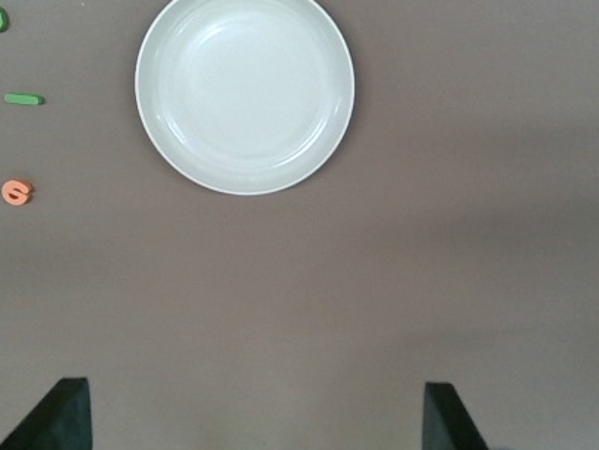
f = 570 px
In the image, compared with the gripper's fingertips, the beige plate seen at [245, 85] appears higher.
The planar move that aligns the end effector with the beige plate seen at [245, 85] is 37 mm left and 113 mm up.
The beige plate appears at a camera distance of 534 mm.
